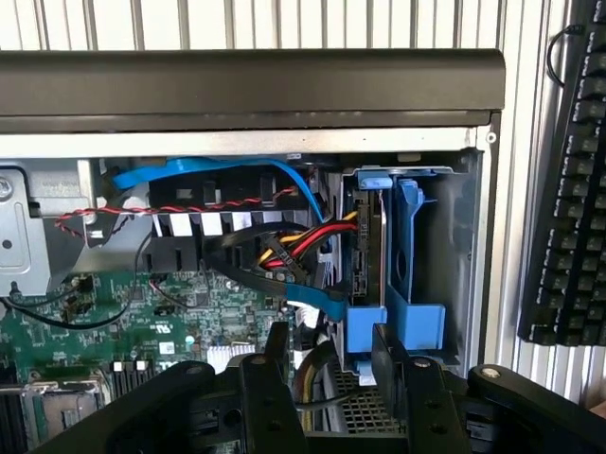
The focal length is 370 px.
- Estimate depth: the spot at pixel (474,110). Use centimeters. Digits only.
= 17.5
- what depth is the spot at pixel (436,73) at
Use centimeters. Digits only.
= 17.1
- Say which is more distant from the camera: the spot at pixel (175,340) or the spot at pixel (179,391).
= spot at pixel (175,340)
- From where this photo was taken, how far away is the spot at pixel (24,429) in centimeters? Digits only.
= 35.4
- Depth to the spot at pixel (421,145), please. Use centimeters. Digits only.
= 17.8
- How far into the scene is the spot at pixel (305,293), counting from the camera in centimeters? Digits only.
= 16.1
